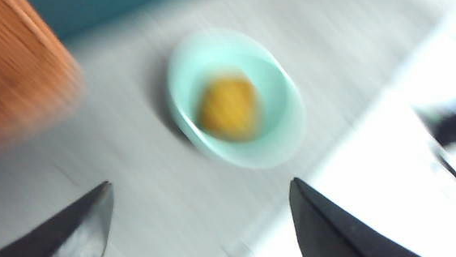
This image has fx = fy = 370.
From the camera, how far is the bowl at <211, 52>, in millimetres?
About 383 millimetres from the camera.

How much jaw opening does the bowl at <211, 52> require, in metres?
Approximately 0.113 metres.

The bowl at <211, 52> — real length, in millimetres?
That's around 165 millimetres.

